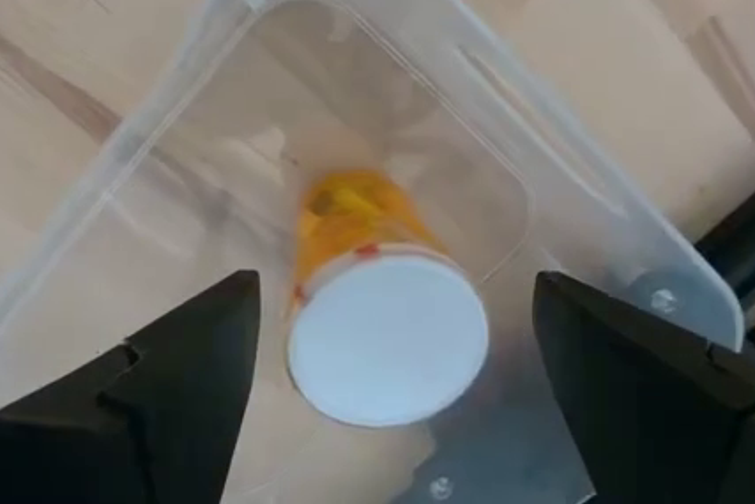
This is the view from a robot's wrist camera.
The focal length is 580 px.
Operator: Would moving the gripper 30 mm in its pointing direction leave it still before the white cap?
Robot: Nope
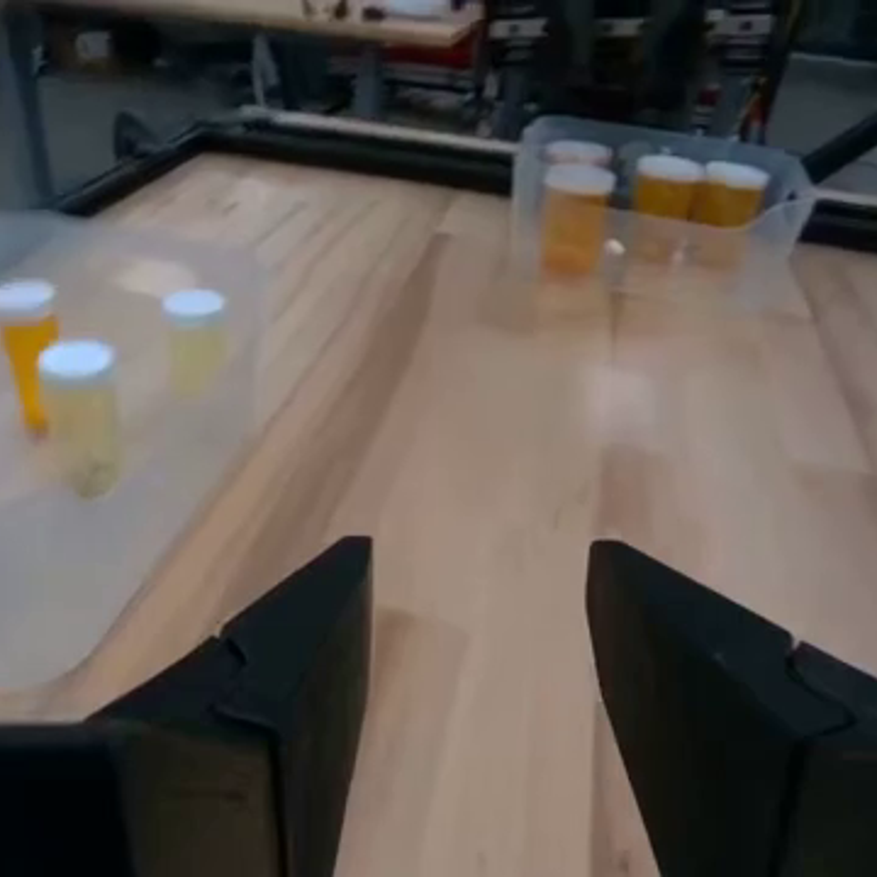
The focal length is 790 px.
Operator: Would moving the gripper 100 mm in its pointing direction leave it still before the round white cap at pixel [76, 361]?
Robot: Yep
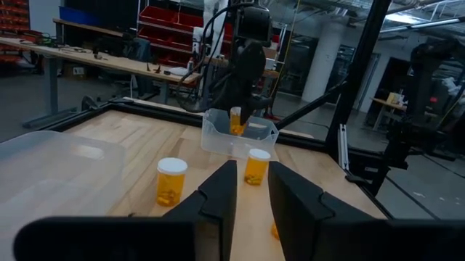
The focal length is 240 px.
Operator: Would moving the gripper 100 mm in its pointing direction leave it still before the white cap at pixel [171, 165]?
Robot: Yep
